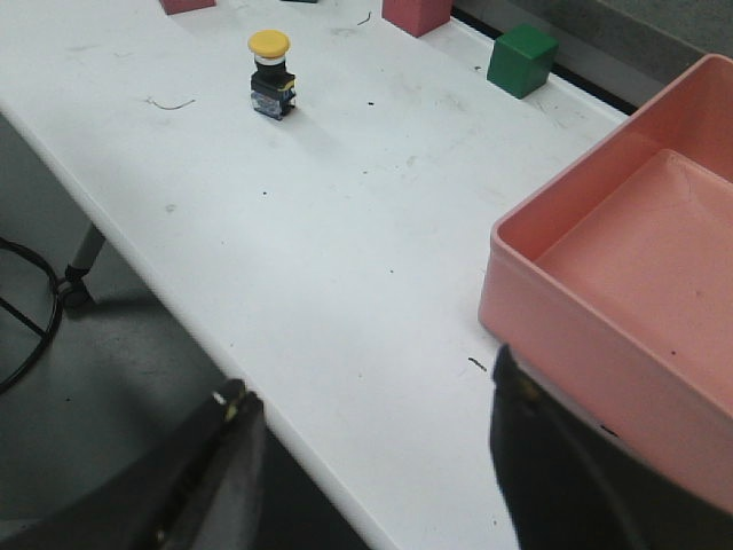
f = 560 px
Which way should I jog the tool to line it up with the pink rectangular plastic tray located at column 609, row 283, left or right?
Right
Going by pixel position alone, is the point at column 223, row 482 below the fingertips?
Yes
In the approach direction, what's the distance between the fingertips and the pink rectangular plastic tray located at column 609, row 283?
12.8 inches
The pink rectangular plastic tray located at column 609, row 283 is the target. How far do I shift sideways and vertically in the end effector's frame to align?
Right: 7.6 inches; down: 4.2 inches
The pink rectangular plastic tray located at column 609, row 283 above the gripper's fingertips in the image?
Yes
